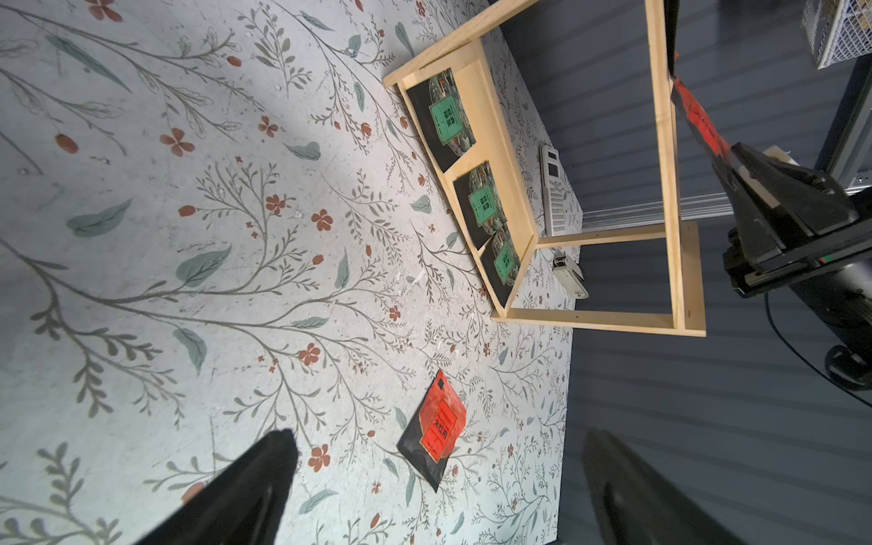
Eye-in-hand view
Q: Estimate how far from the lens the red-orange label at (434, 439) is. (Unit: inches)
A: 12.8
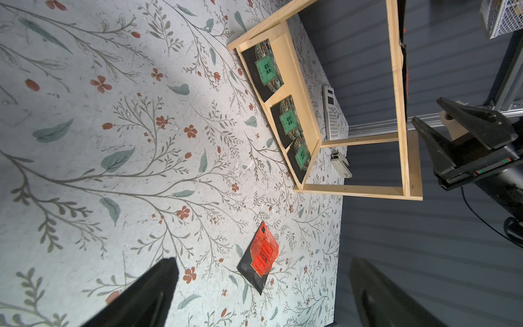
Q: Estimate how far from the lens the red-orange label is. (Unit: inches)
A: 13.2
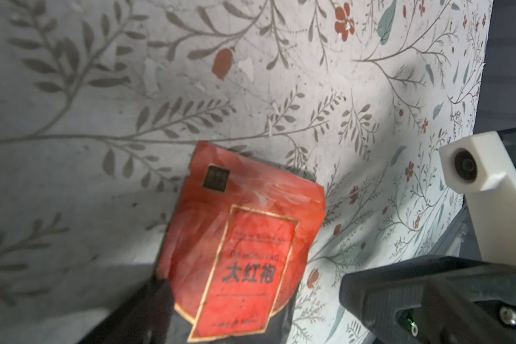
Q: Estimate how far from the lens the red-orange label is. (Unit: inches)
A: 4.7
